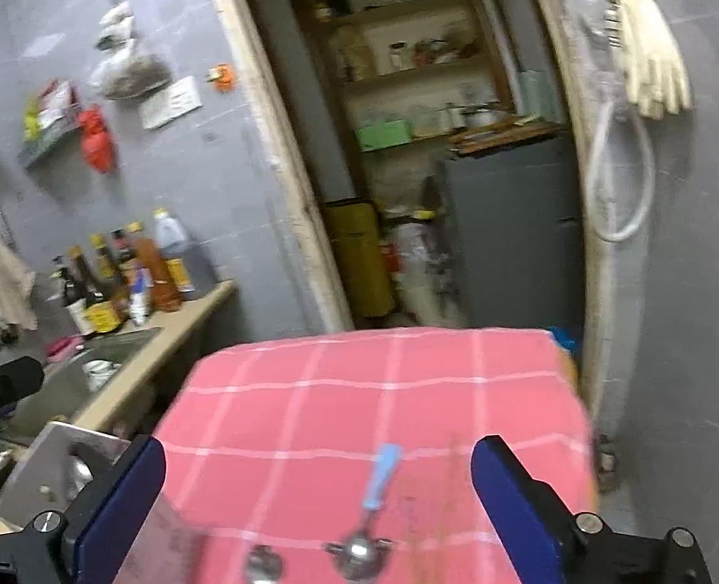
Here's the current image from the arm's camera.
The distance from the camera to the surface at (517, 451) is 0.321 m.
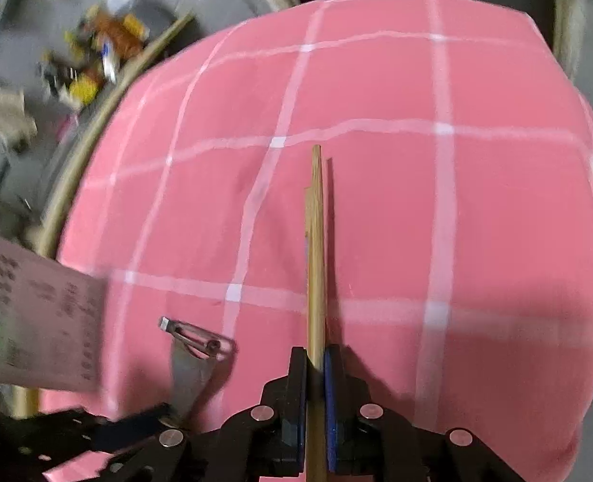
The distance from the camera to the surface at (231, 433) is 0.065 m.
